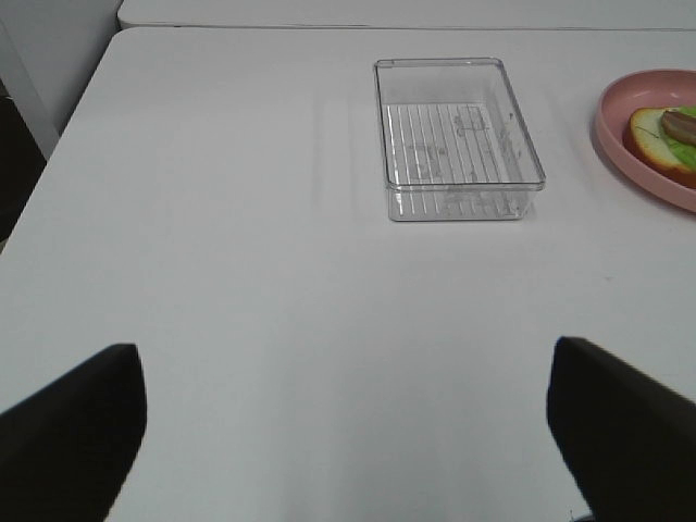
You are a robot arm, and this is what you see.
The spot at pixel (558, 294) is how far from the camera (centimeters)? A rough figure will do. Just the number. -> 43
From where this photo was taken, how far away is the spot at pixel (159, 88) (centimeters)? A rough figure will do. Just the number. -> 60
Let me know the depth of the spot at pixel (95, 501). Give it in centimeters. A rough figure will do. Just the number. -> 10
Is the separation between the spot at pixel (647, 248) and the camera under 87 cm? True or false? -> True
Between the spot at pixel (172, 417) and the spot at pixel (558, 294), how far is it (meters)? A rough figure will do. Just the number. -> 0.30
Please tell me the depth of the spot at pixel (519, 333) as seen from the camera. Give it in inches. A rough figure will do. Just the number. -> 16
